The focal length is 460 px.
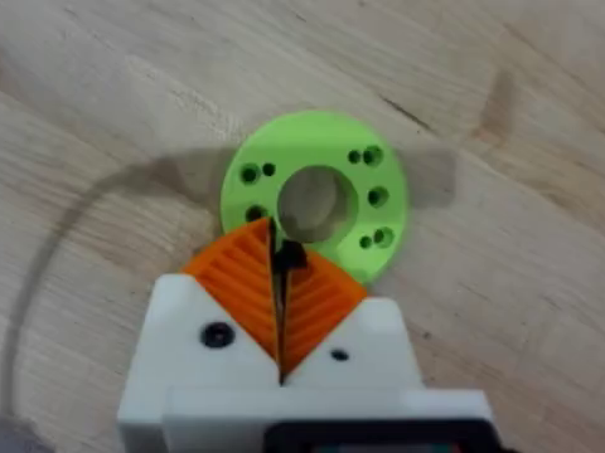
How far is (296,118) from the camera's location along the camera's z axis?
0.197 m

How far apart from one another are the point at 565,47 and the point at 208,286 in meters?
0.223

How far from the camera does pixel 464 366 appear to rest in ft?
0.820

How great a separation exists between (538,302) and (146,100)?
0.227 meters

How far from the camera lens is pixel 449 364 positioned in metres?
0.248

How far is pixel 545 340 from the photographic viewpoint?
0.258 meters

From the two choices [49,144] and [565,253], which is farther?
[565,253]

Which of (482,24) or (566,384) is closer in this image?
(482,24)

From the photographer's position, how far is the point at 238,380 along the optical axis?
118mm

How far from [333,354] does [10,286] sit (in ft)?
0.529

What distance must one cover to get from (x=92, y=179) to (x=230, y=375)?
0.442 ft

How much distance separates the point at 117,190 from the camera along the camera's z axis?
0.696 ft

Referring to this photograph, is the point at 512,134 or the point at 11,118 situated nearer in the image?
the point at 11,118

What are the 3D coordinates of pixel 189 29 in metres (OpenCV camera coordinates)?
(-0.053, -0.093, 0.213)

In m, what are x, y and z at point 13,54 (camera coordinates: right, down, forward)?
(-0.131, -0.078, 0.200)

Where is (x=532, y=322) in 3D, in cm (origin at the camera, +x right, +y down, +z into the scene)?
(12.2, 5.1, 25.5)

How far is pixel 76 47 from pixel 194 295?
13.5 centimetres

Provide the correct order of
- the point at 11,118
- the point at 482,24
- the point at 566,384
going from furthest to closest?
1. the point at 566,384
2. the point at 482,24
3. the point at 11,118

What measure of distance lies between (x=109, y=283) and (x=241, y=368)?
0.120m

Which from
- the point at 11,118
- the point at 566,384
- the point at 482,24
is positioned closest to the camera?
the point at 11,118

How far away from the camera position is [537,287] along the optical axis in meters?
0.255

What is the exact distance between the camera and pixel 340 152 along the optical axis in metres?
0.204

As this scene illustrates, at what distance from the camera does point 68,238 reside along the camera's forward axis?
0.687 ft
